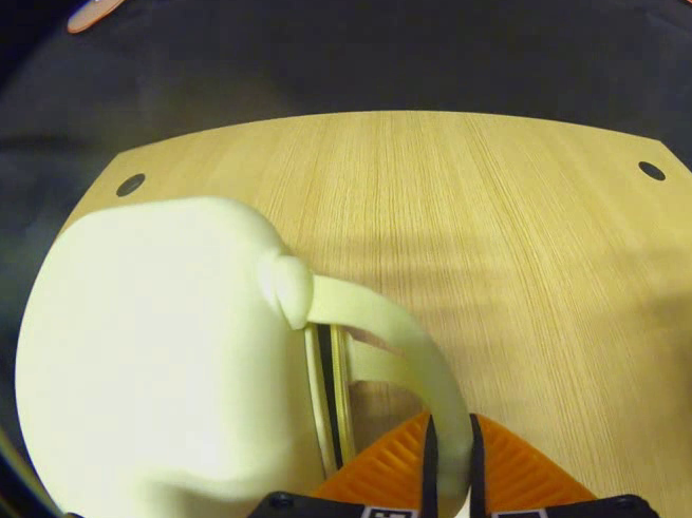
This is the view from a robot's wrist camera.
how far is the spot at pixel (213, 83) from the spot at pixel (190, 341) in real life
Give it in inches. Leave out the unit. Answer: 18.9
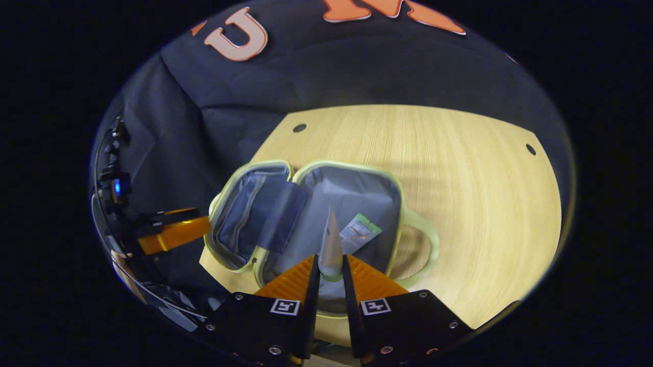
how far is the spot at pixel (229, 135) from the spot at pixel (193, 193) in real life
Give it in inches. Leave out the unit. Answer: 14.2
